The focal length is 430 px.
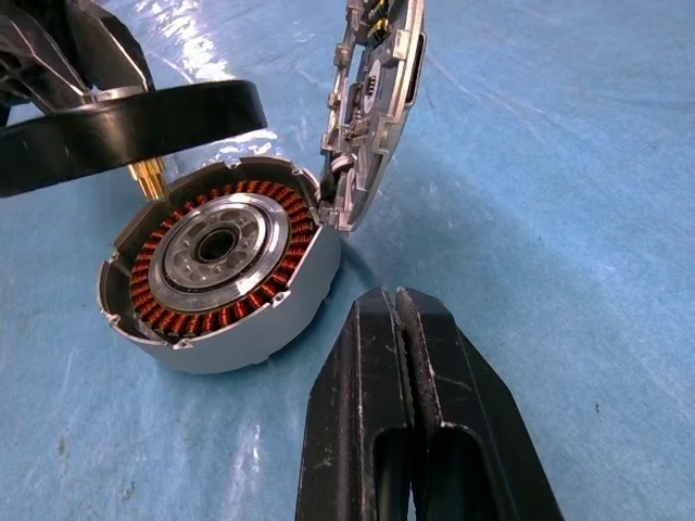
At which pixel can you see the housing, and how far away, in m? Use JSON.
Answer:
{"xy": [218, 267], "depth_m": 0.164}

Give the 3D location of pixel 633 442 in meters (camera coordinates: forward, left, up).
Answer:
(0.124, -0.085, -0.052)

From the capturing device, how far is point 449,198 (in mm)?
195

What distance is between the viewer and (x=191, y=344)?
0.14 m

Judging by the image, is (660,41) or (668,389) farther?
(660,41)

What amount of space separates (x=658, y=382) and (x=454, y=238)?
8.5cm

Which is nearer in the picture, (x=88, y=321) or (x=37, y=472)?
(x=37, y=472)

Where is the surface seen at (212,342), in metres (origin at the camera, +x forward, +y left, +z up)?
(0.141, 0.043, -0.026)

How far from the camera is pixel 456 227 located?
0.18 meters

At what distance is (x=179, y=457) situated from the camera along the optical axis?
0.519 ft

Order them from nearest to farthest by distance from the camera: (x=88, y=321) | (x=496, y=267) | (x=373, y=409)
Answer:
(x=373, y=409) → (x=496, y=267) → (x=88, y=321)

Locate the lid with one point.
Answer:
(375, 109)

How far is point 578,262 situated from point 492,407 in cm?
12.0

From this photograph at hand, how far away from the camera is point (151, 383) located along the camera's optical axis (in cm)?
18.0

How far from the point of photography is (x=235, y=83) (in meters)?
0.12

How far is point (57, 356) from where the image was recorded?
0.664 ft

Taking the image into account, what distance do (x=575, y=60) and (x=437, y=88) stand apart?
2.91 inches

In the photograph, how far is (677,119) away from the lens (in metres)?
0.19

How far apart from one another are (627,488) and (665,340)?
4.9cm
